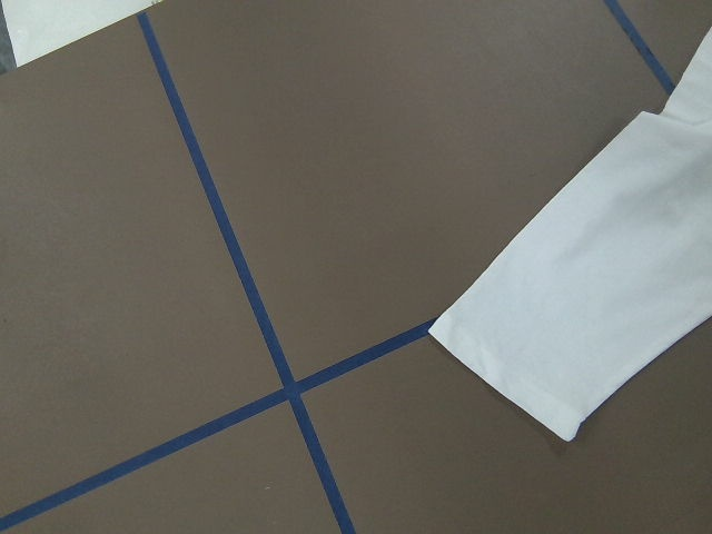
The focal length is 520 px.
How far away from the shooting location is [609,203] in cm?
42.4

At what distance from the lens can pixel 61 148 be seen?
481 mm

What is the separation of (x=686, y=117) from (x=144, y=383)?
506 millimetres

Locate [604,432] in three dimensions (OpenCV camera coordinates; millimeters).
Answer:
(187, 122, 389)

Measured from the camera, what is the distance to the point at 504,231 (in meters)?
0.430

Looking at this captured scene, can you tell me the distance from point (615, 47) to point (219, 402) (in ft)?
1.505

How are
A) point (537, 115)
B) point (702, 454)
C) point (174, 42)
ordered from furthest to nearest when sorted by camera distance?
point (174, 42)
point (537, 115)
point (702, 454)

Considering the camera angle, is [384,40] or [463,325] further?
[384,40]

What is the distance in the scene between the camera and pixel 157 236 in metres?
0.453

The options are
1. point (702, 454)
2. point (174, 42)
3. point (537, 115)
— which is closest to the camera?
point (702, 454)

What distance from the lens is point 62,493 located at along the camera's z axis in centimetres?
41.0

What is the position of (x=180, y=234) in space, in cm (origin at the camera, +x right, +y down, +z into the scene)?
(-15.3, -3.1, 45.2)

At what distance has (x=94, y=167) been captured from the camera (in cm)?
47.3

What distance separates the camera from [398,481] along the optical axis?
39.3 cm

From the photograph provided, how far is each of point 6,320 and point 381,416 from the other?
333 mm

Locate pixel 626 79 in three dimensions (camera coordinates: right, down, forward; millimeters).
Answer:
(236, -167, 451)

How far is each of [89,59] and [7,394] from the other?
0.318m

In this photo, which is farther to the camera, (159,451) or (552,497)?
(159,451)

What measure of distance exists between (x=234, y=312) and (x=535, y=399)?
25.0 cm

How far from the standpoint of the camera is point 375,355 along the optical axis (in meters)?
0.416

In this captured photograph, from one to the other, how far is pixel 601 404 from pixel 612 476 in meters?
0.052

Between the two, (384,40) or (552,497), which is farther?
(384,40)

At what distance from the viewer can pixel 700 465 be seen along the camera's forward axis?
1.240ft
